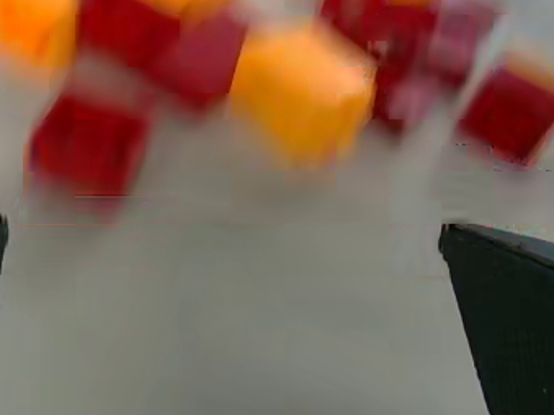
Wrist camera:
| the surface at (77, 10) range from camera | 21.8 centimetres |
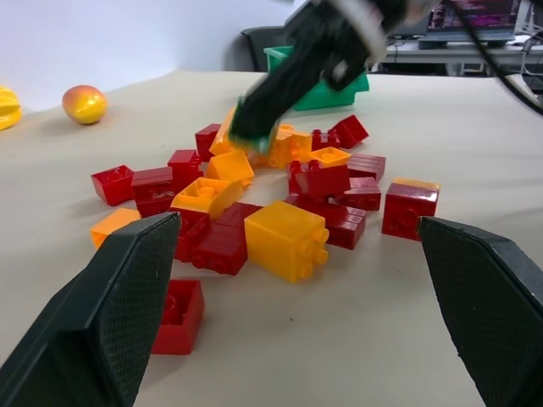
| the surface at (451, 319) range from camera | 8.4 centimetres |
